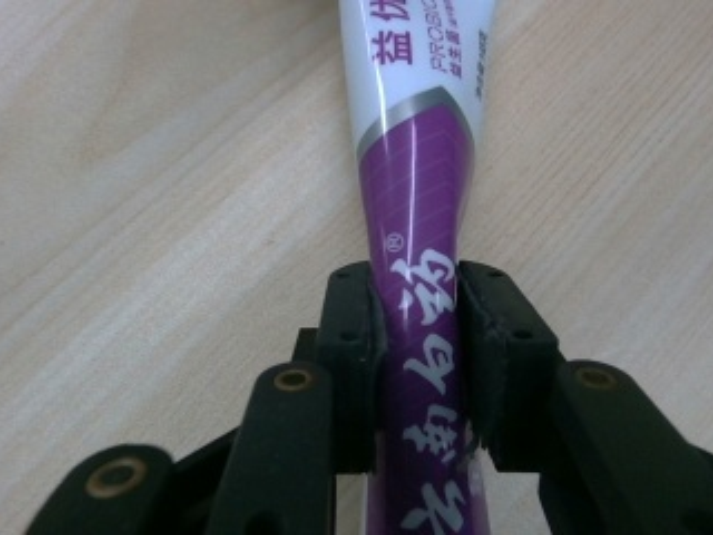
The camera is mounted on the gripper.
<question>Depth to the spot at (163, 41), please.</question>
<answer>~0.127 metres</answer>
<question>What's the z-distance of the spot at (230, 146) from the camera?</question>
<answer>~0.124 metres</answer>
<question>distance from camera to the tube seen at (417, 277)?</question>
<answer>~0.084 metres</answer>
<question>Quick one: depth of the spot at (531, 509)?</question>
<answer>~0.104 metres</answer>
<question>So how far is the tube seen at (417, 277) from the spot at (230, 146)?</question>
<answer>~0.067 metres</answer>
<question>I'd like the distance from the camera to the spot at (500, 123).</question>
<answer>~0.128 metres</answer>
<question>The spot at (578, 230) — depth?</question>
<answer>~0.125 metres</answer>
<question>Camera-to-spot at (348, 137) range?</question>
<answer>~0.126 metres</answer>
